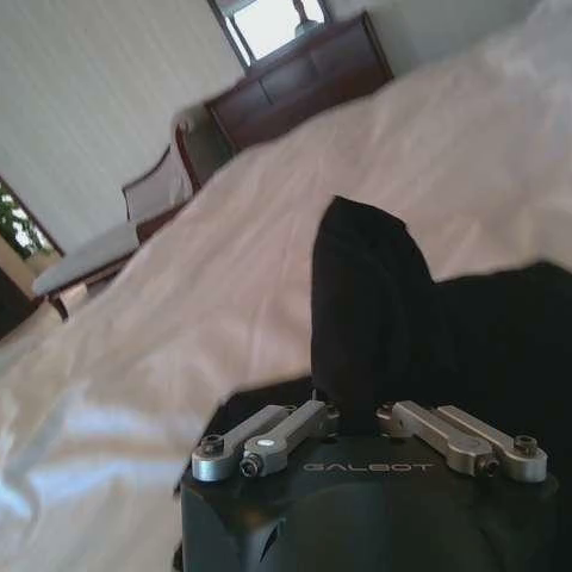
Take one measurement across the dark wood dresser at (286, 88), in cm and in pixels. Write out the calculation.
Physical size ≈ 114.4 cm
Endpoints: (216, 121), (379, 45)
Size in pixels = √((379 - 216)² + (121 - 45)²) = 180 px
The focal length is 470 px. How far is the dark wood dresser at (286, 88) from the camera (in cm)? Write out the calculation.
Distance = focal length × physical size / size in pixels = 470 × 114.4 / 180 = 298.7 cm
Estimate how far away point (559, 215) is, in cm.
39.7
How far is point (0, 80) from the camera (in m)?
3.539
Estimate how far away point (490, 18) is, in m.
3.030
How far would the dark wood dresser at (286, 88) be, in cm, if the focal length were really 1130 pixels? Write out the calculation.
Distance = focal length × physical size / size in pixels = 1130 × 114.4 / 180 = 718.2 cm
